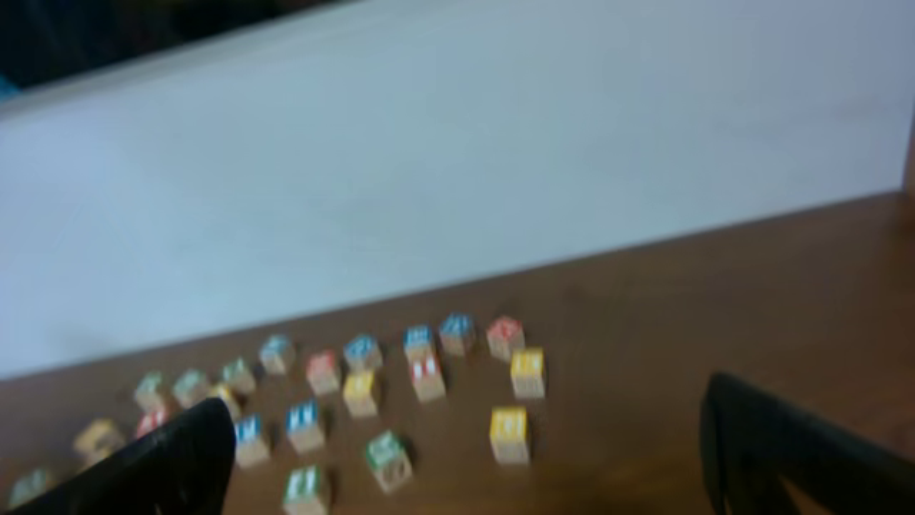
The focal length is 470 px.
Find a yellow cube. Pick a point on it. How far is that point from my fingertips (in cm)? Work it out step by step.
Where the fingertips would meet: pixel (452, 425), depth ≈ 9.5 cm
Yellow cube: pixel (529, 381), depth ≈ 45.2 cm
Forward = object depth - fingertip depth = 45.2 - 9.5 = 35.7 cm
Right of the fingertips ≈ 7.5 cm
Down from the fingertips ≈ 8.8 cm
Distance = √(forward² + right² + down²) = √(35.7² + 7.5² + 8.8²) = 37.5 cm
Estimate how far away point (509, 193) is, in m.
0.618
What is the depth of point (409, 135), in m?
0.576
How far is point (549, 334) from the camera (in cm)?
53.5
